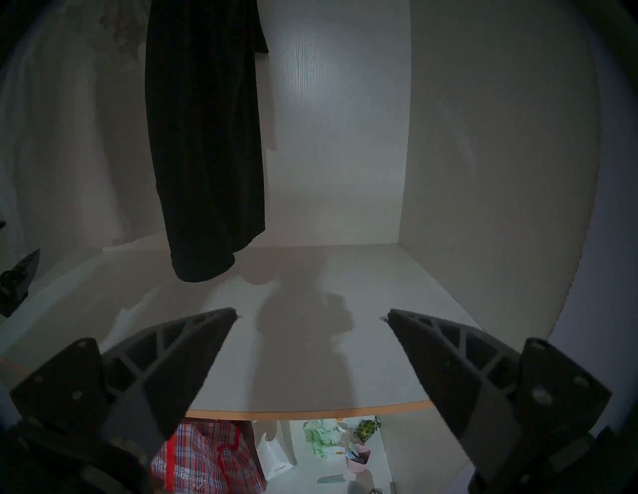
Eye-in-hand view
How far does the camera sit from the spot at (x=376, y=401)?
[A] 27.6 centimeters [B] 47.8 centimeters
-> A
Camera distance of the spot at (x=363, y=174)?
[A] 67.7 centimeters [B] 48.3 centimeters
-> A
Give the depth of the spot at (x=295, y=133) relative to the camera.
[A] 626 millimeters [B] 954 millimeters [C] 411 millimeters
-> A
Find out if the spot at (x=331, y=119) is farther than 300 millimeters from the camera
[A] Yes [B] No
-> A
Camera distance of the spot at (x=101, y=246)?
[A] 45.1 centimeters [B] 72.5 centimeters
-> B
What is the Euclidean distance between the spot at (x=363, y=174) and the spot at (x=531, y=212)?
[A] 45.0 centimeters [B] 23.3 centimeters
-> A
